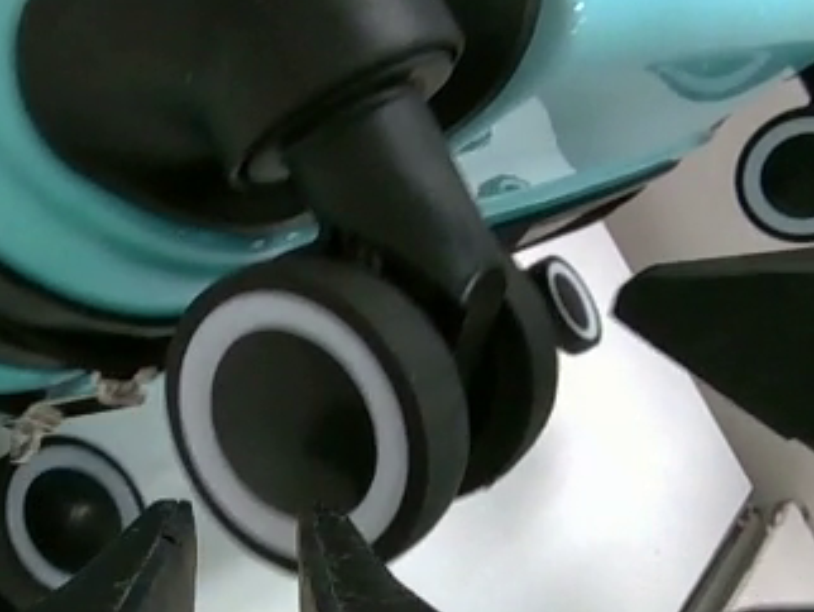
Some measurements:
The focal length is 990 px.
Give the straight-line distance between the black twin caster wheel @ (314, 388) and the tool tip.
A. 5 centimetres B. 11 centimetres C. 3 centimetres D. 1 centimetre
C.

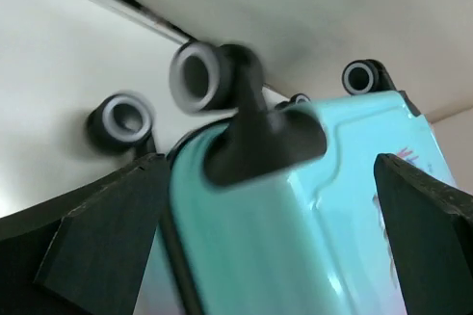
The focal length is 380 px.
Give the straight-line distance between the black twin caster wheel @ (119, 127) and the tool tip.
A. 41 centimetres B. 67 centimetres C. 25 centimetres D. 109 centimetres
C.

